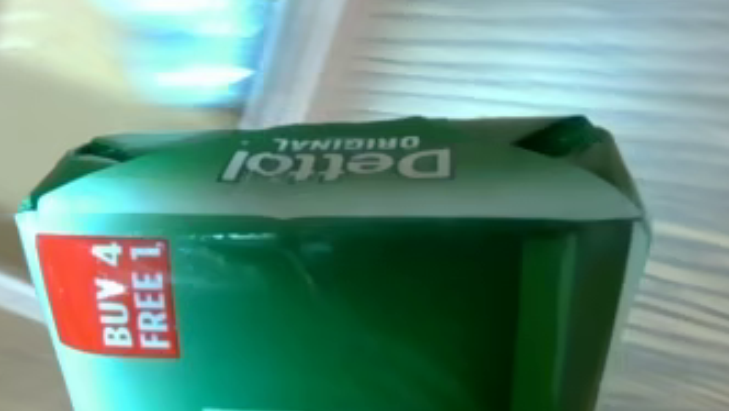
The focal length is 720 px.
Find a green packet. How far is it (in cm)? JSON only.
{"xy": [337, 291], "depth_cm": 5.8}
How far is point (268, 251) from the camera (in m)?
0.057
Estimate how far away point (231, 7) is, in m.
0.317
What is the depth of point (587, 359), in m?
0.060
